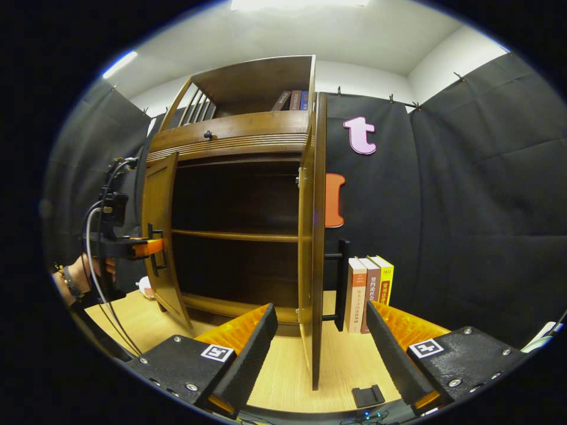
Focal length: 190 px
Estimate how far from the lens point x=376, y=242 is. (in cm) From where the picture was taken, point x=376, y=242 is about 95 centimetres away.
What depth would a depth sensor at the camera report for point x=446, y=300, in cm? Point x=446, y=300 is at a depth of 62 centimetres.
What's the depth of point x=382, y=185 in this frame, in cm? Relative to the camera, point x=382, y=185 sits at a depth of 96 centimetres.
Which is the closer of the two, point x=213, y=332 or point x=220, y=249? Comparing point x=213, y=332 and point x=220, y=249, the smaller distance from the camera belongs to point x=213, y=332.
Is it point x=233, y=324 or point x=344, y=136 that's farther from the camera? In this photo, of point x=233, y=324 and point x=344, y=136, the more distant one is point x=344, y=136.
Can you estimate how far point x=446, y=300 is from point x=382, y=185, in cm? Between point x=382, y=185 and point x=446, y=300, the distance is 86 centimetres.
